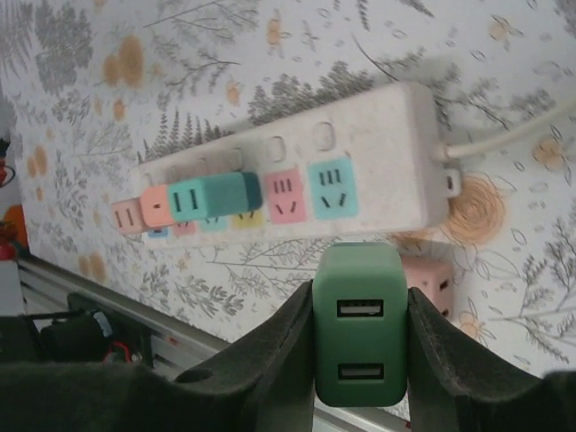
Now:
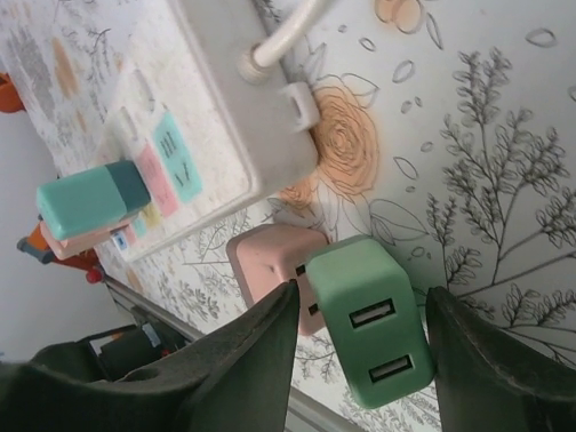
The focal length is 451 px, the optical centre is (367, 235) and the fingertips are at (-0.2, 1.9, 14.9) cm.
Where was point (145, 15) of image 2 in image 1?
[374, 100]
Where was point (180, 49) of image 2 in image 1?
[398, 131]
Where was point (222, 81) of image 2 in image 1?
[422, 158]
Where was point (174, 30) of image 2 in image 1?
[402, 120]
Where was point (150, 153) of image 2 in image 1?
[293, 176]
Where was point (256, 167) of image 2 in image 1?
[428, 213]
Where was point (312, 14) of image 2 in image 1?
[498, 144]
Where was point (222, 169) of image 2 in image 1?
[395, 208]
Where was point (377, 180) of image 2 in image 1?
[492, 239]
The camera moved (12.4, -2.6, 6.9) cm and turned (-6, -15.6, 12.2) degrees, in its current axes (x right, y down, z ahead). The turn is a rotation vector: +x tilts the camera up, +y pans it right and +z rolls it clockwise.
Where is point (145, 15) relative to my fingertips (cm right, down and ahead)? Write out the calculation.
In image 1: (374, 100)
Lens distortion: small
With the camera's turn undone = (374, 100) rotated by (6, 15.6, -12.2) degrees = (465, 29)
Parallax in x = 465 − 145 = 320 px
Pixels from centre = 465 − 367 = 98 px
Depth = (focal length × move right − pixels from centre × move ahead) ÷ parallax = (451 × 12.4 − 98 × 6.9) ÷ 320 = (5592.4 − 676.2) ÷ 320 = 4916.2 ÷ 320 = 15.4 cm
Right of the camera ≈ -7.6 cm
Down from the camera ≈ -7.6 cm
From the fingertips = (right, down, depth) − fingertips = (-7.6, -7.6, 15.4) − (-0.2, 1.9, 14.9) = (-7.4, -9.5, 0.5) cm
Would closing now pinch that exact spot? no
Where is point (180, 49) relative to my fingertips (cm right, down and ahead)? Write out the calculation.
In image 1: (398, 131)
Lens distortion: small
With the camera's turn undone = (398, 131) rotated by (6, 15.6, -12.2) degrees = (498, 55)
Parallax in x = 498 − 180 = 318 px
Pixels from centre = 498 − 367 = 131 px
Depth = (focal length × move right − pixels from centre × move ahead) ÷ parallax = (451 × 12.4 − 131 × 6.9) ÷ 318 = (5592.4 − 903.9) ÷ 318 = 4688.5 ÷ 318 = 14.7 cm
Right of the camera = (x − centre x) × depth ÷ focal length = (180 − 367) × 14.7 ÷ 451 = -6.1 cm
Down from the camera = (y − centre y) × depth ÷ focal length = (49 − 235) × 14.7 ÷ 451 = -6.1 cm
From the fingertips = (right, down, depth) − fingertips = (-6.1, -6.1, 14.7) − (-0.2, 1.9, 14.9) = (-5.9, -8.0, -0.2) cm
Would closing now pinch that exact spot? no
